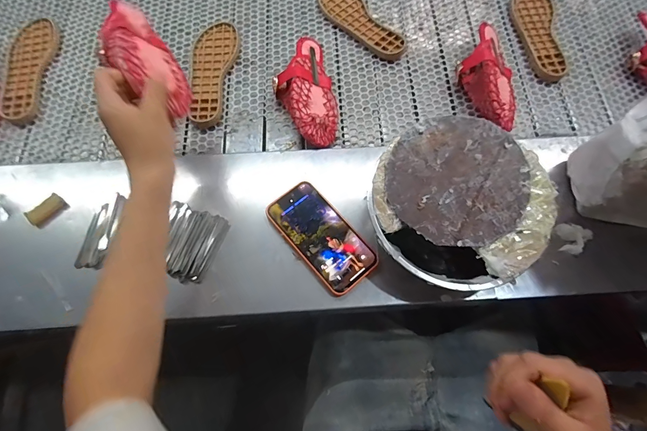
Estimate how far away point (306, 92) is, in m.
0.530
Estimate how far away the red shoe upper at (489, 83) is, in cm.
58.0
